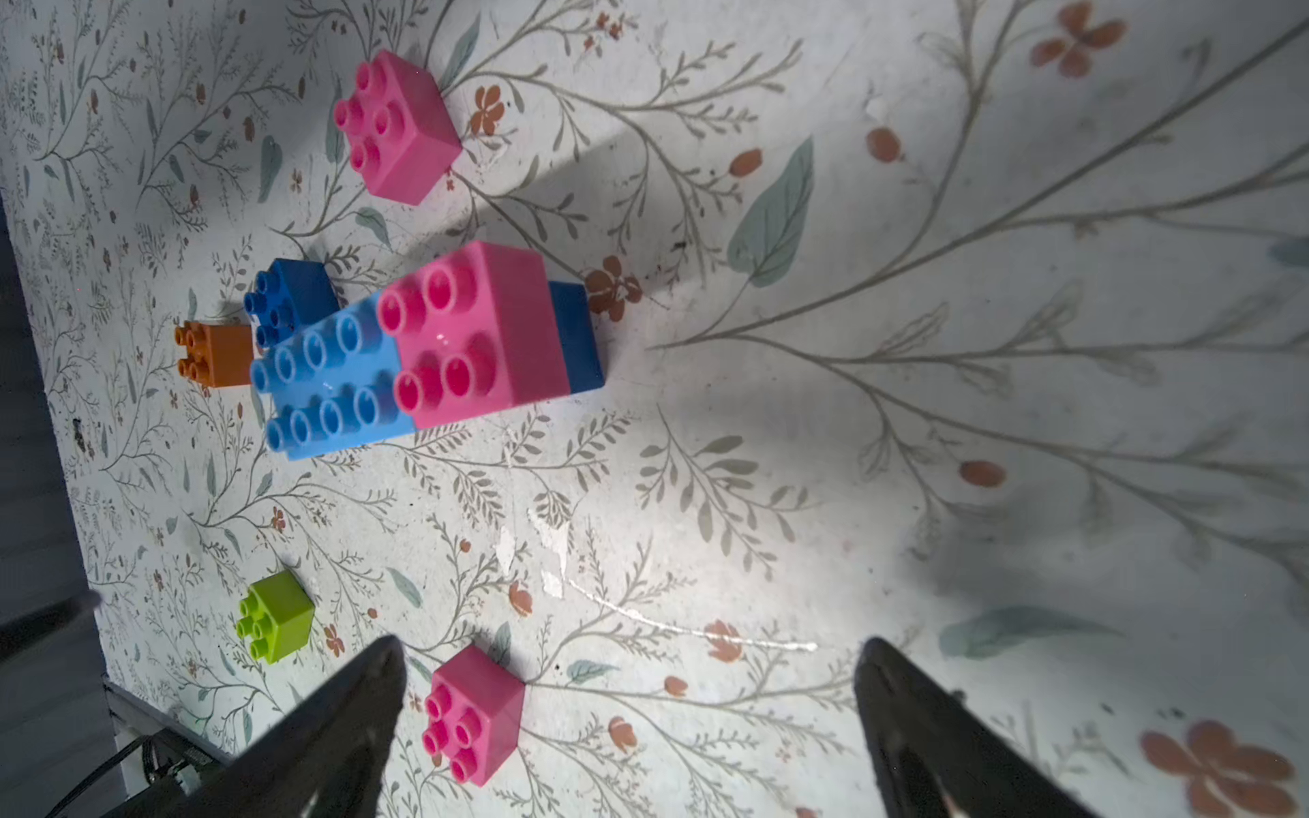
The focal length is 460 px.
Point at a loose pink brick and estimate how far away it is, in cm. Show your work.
Pixel: (476, 715)
Endpoints: (431, 682), (513, 751)
Apparent size = √((513 - 431)² + (751 - 682)²) = 107 px
Physical size ≈ 4.2 cm
Distance = focal length · physical size / apparent size = 460 · 4.2 / 107 = 18.1 cm
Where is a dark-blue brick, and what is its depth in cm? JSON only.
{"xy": [577, 339], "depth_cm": 13.9}
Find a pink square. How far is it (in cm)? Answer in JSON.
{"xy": [476, 332], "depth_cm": 9.3}
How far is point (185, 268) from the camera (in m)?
0.289
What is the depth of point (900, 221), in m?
0.103
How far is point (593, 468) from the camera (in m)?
0.153
